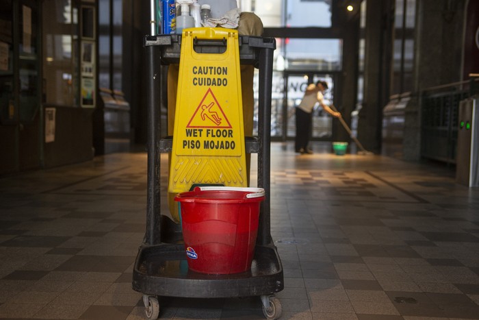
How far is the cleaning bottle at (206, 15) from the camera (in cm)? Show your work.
Opposite edges: (203, 4), (204, 25)
True span ~ 12.3 cm
Span in pixels = sqrt((204 - 203)**2 + (25 - 4)**2) = 21 px
Focal length ~ 570 px
Distance = focal length * true span / span in pixels = 570 * 12.3 / 21 = 333.9 cm
